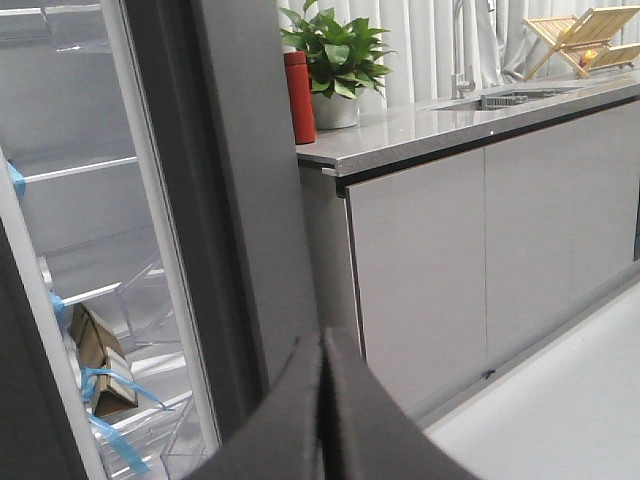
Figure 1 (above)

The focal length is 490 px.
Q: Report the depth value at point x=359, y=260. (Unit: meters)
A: Around 1.25 m.
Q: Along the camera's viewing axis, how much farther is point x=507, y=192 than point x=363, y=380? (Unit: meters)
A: Around 1.49 m.
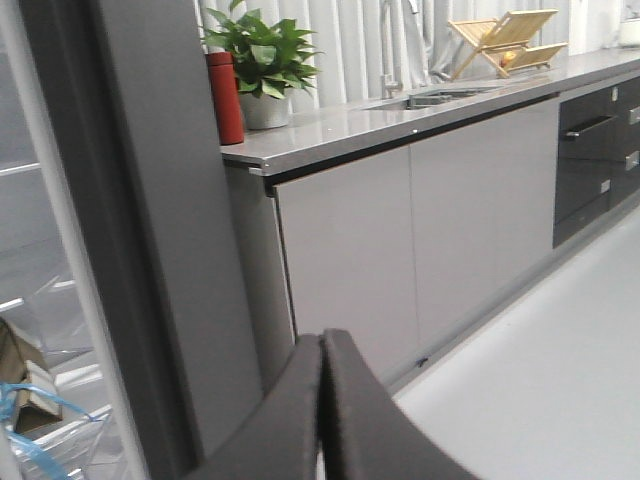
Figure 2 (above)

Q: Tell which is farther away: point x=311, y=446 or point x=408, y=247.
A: Point x=408, y=247.
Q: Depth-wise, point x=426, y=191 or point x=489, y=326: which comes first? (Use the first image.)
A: Point x=426, y=191.
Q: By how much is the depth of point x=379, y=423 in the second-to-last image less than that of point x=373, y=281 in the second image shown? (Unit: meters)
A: 1.36 m.
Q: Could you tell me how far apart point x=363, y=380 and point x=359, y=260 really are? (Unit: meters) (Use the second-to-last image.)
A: Around 1.17 m.
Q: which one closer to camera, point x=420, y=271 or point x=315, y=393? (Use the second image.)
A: Point x=315, y=393.
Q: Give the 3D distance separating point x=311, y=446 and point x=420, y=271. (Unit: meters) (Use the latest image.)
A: Around 1.56 m.
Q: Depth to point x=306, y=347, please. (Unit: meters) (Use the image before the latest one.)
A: Around 0.10 m.
